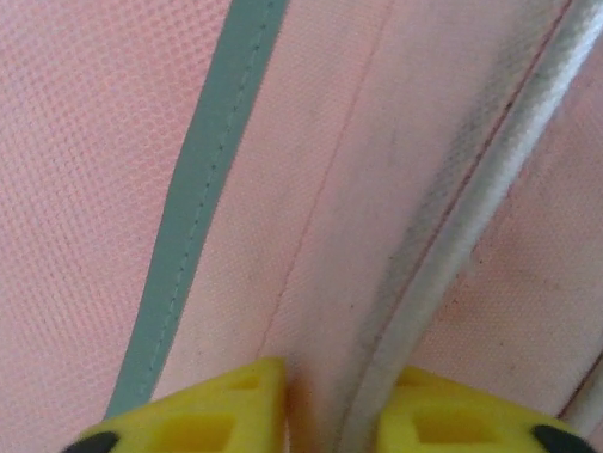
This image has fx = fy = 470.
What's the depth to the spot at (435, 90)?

7.6 centimetres

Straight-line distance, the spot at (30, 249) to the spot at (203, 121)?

6.0 centimetres

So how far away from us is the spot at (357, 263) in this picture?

8.4 centimetres

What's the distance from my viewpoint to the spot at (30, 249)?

12.7 centimetres

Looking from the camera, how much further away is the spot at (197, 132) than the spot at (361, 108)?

2.1 centimetres

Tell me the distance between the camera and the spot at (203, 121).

11.3 centimetres

